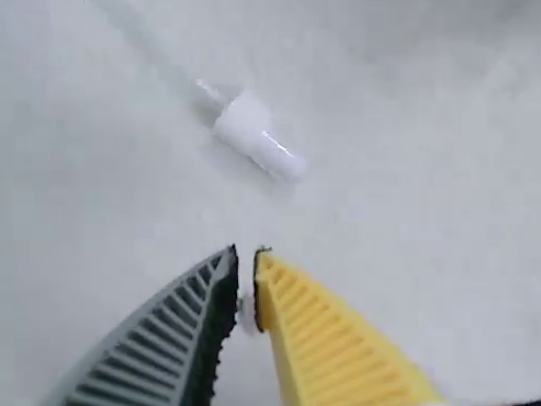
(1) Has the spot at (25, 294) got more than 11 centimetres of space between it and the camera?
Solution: yes
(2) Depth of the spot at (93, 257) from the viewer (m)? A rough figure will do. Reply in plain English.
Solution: The camera is separated from the spot at (93, 257) by 0.25 metres.
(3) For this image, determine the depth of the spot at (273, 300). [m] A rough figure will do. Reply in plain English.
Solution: Relative to the camera, the spot at (273, 300) sits at a depth of 0.11 metres.
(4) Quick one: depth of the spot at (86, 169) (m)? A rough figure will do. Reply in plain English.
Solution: From the lens, the spot at (86, 169) is about 0.24 metres away.
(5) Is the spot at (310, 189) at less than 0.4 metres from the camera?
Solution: yes
